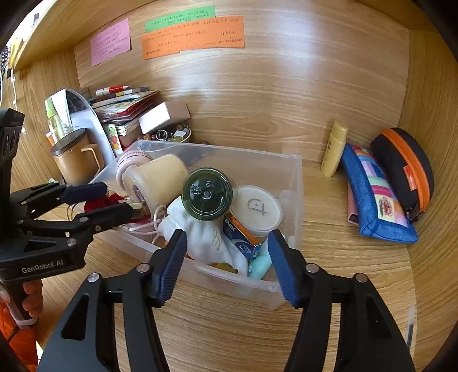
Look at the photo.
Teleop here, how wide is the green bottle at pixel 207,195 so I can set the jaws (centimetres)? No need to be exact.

Close to 4 centimetres.

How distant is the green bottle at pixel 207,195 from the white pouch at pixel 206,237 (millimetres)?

Estimated: 44 millimetres.

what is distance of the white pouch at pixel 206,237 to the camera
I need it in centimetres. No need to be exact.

Roughly 15 centimetres.

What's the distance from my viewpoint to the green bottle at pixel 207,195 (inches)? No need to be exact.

Its depth is about 5 inches.

